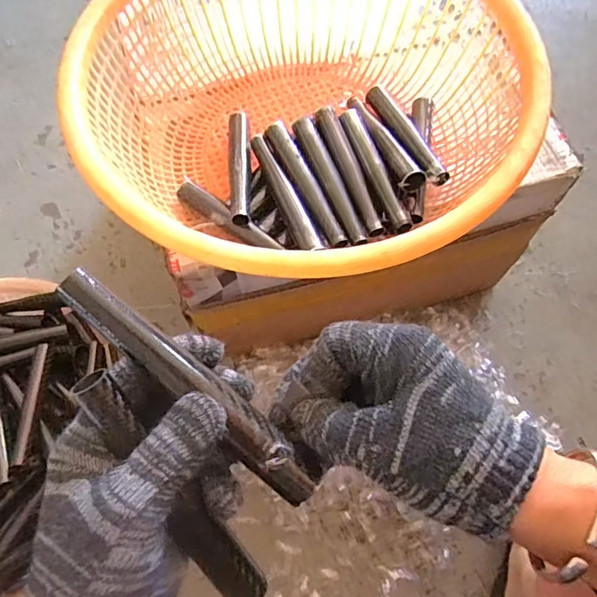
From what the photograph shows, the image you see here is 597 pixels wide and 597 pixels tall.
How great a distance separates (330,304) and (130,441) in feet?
1.67

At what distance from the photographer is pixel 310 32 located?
22.74 inches

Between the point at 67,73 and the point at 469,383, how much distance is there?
1.326 ft

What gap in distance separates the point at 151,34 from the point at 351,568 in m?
0.67

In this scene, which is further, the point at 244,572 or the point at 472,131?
the point at 472,131

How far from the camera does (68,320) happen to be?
65.2cm

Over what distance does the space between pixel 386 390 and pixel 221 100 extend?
0.45m

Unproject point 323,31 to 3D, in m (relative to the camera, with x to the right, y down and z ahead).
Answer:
(0.029, -0.309, 0.575)

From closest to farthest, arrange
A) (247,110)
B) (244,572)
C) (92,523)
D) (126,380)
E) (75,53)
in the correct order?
(92,523) → (126,380) → (244,572) → (75,53) → (247,110)

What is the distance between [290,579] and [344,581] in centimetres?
6.9

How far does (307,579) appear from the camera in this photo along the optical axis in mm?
627

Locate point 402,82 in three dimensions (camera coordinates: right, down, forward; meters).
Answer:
(0.120, -0.248, 0.571)

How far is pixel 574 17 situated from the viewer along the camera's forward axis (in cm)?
101.4

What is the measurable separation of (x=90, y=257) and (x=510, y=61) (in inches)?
26.23

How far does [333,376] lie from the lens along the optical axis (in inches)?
9.67

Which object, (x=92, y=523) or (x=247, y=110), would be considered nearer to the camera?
(x=92, y=523)

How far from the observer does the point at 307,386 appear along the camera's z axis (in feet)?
0.82

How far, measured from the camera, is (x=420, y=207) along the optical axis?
480mm

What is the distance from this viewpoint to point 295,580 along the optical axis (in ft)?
2.07

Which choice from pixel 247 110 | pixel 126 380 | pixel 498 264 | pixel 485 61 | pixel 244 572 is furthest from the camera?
pixel 498 264

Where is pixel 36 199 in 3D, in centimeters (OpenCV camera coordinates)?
(-45.2, -17.0, 85.8)

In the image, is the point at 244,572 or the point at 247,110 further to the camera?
the point at 247,110

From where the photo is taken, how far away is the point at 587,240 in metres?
0.82
